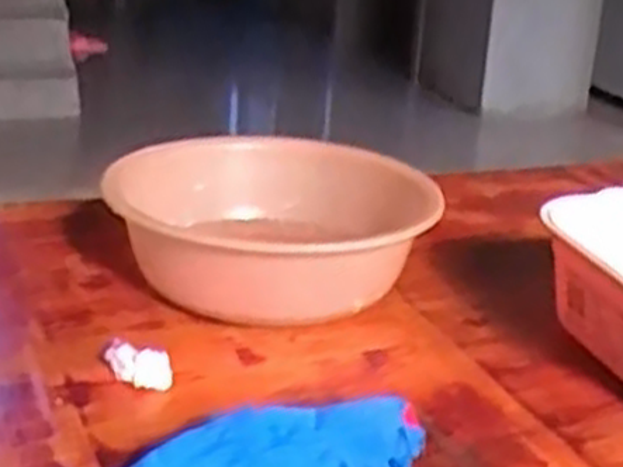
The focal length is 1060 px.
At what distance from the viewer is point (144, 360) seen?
87.5 cm

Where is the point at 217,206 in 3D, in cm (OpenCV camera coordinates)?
(-10.4, -3.0, 116.3)

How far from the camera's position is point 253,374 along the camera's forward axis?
901mm

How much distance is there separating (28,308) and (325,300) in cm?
27.9

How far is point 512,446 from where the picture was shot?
0.830 meters

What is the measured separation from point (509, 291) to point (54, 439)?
531 mm

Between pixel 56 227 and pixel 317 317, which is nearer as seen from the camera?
pixel 317 317

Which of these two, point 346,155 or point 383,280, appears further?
point 346,155

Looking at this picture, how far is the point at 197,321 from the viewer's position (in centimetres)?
99.0

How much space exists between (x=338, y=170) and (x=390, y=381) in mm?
321

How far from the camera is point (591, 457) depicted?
2.719 ft

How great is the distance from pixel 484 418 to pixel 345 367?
0.426 feet

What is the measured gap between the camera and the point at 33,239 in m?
1.149

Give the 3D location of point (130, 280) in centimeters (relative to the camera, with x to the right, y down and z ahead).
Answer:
(-18.7, 4.9, 108.9)

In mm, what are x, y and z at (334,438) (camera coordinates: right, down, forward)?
(16, 148, 773)

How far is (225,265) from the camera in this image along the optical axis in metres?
0.938

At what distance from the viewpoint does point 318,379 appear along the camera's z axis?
901 mm

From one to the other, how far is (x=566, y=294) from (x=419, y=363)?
0.154 metres

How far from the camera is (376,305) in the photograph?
1.041 metres

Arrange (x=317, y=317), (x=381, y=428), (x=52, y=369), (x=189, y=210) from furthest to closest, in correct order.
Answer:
1. (x=189, y=210)
2. (x=317, y=317)
3. (x=52, y=369)
4. (x=381, y=428)

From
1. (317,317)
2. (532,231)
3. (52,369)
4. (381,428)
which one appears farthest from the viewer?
(532,231)

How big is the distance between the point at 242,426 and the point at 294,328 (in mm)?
233

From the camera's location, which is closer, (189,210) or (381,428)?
(381,428)
